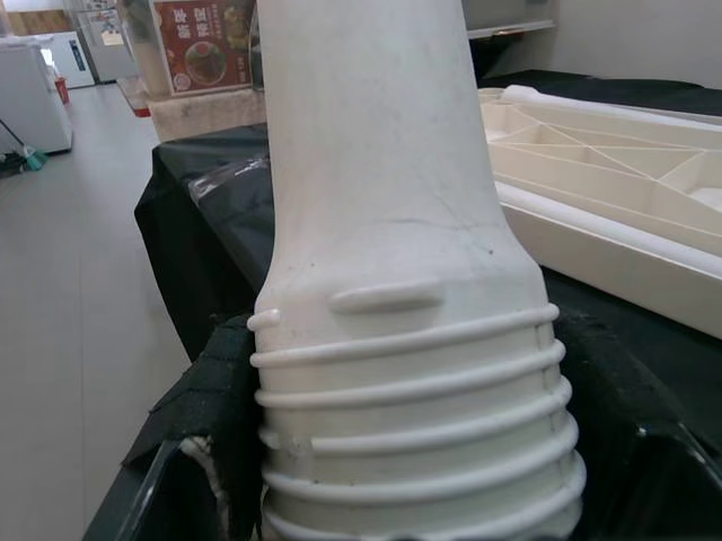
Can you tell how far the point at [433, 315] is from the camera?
6.1 centimeters
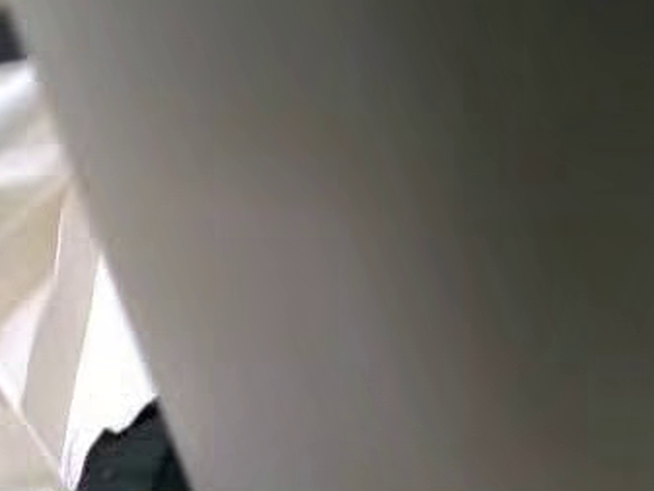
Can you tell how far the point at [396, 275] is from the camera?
5.0 centimeters
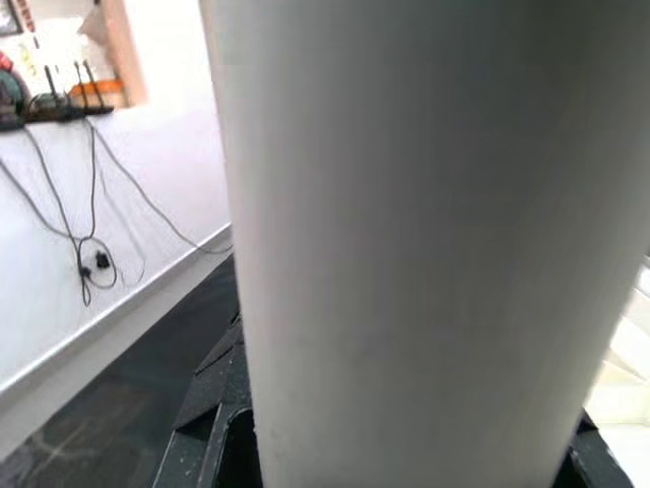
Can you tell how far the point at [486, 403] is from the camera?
5.3 centimeters
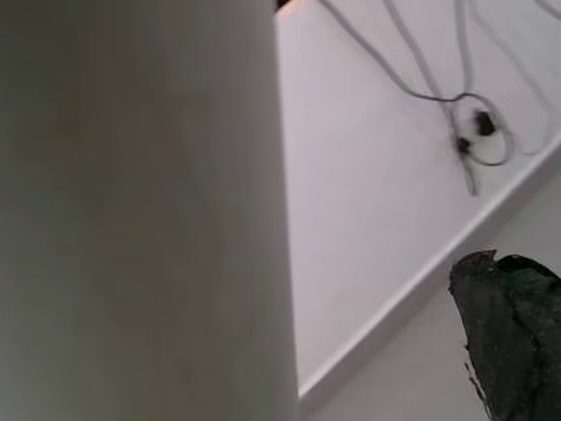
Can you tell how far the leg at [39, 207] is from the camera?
5.7 centimeters
